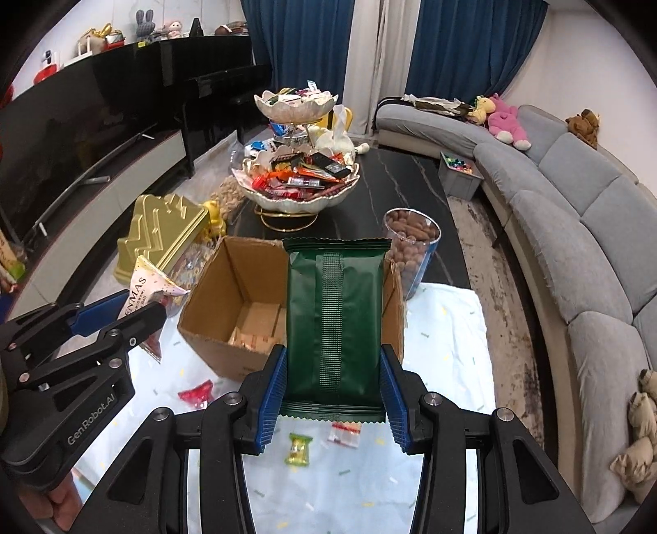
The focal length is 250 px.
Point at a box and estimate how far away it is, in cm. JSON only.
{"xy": [230, 284], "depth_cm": 35.7}
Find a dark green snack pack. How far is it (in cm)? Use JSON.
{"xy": [335, 321], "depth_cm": 11.5}
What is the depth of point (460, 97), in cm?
175.1
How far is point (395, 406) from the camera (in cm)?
8.1
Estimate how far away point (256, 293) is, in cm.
39.7
